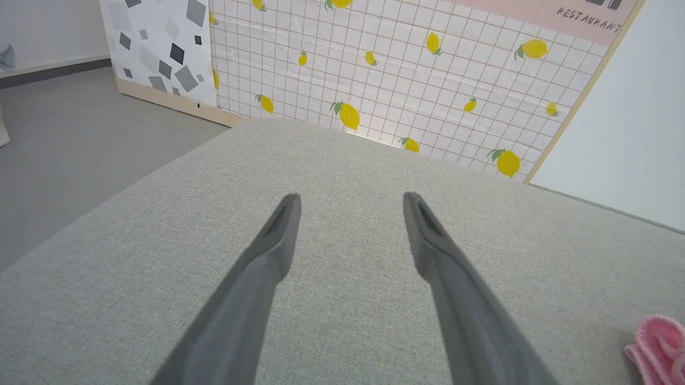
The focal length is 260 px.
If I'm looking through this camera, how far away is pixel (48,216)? Close to 637mm.
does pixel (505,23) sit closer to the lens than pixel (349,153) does No.
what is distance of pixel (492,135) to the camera Its depth is about 861mm.
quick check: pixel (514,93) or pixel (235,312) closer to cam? Closer: pixel (235,312)
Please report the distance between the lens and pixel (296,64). About 909mm.
